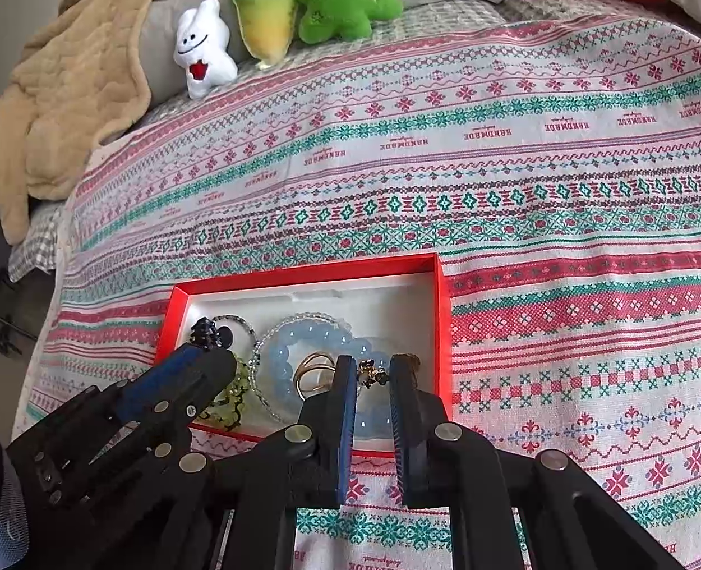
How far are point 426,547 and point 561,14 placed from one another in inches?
23.87

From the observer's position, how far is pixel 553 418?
144 mm

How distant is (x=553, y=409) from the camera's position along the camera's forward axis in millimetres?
146

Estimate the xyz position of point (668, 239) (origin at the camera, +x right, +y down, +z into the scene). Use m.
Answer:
(0.208, -0.030, 0.154)

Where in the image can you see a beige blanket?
(65, 102)

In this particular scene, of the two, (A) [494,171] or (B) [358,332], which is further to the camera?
(A) [494,171]

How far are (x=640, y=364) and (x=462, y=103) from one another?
248mm

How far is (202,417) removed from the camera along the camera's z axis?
170 millimetres

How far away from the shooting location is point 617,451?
0.119 metres

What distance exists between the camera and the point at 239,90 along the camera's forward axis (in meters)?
0.382

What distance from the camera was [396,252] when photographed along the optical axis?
8.66 inches

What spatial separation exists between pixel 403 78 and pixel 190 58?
1.421ft

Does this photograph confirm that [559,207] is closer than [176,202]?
Yes

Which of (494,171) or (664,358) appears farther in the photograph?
(494,171)

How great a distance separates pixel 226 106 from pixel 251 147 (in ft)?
0.325

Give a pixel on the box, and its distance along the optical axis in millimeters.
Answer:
(307, 274), 187 millimeters

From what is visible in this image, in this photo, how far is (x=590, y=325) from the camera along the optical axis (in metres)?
0.155

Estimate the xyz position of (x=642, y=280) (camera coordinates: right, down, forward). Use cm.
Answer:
(17.2, -0.2, 15.1)

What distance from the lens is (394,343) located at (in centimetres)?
16.3
